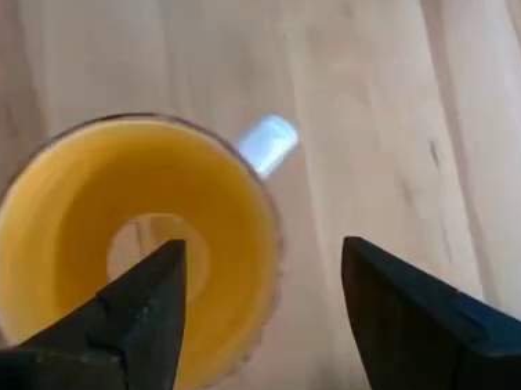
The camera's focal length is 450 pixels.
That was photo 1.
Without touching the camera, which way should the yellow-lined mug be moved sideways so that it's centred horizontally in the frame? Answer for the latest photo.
right
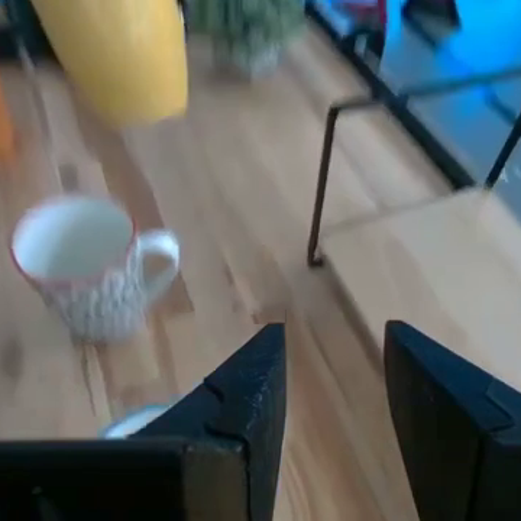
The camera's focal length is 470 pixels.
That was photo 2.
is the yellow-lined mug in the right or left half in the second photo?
left
